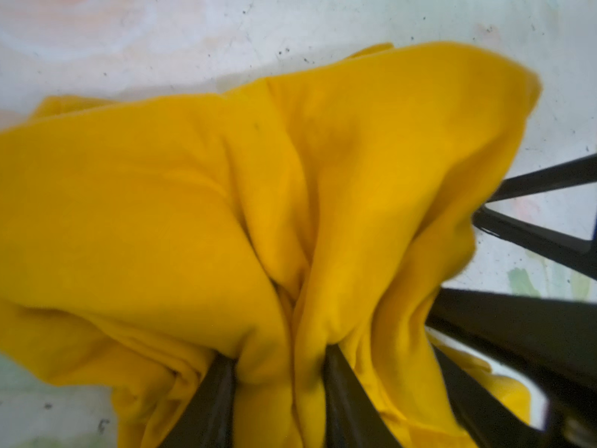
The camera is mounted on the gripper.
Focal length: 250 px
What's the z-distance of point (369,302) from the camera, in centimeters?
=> Approximately 9.3 cm.
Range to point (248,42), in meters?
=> 0.116 m.
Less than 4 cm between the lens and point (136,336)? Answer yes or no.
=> No.
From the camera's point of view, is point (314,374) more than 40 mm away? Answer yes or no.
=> Yes.
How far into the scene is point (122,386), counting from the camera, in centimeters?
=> Close to 8.0 cm.
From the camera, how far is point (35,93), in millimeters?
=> It's about 79 mm away.
